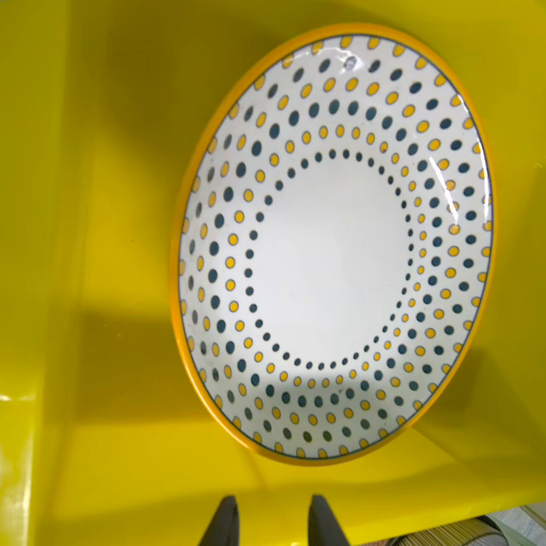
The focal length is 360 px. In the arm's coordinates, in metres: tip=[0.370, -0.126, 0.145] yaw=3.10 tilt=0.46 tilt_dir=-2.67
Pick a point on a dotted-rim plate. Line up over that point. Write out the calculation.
Dotted-rim plate: at (327, 248)
Where the gripper would land: (207, 399)
Offset right in the image ≈ 0.083 m
Offset up in the image ≈ 0.054 m
Image right, in the arm's axes = (cos(yaw), sin(yaw)) = (cos(3.10), sin(3.10)) = (-0.999, 0.042)
Image up, in the arm's axes = (-sin(yaw), cos(yaw)) = (-0.042, -0.999)
Move = offset right · image right + offset up · image up = 0.083 · (-0.999, 0.042) + 0.054 · (-0.042, -0.999) = (-0.085, -0.050) m
New position = tip + move = (0.370, -0.126) + (-0.085, -0.050) = (0.285, -0.176) m
Length of the move = √((-0.085)² + (-0.050)²) = 0.099 m
Lined up to begin with (within 0.02 m)? 0.099 ≥ 0.02, so no
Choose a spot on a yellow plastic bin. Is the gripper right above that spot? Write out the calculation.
Yellow plastic bin: at (10, 260)
Where the gripper would land: (207, 399)
Offset right in the image ≈ -0.056 m
Offset up in the image ≈ 0.062 m
Image right, in the arm's axes = (cos(yaw), sin(yaw)) = (cos(3.10), sin(3.10)) = (-0.999, 0.042)
Image up, in the arm's axes = (-sin(yaw), cos(yaw)) = (-0.042, -0.999)
Move = offset right · image right + offset up · image up = -0.056 · (-0.999, 0.042) + 0.062 · (-0.042, -0.999) = (0.053, -0.064) m
New position = tip + move = (0.370, -0.126) + (0.053, -0.064) = (0.423, -0.190) m
Length of the move = √(0.053² + (-0.064)²) = 0.083 m
Lined up (within 0.02 m)? 0.083 ≥ 0.02, so no
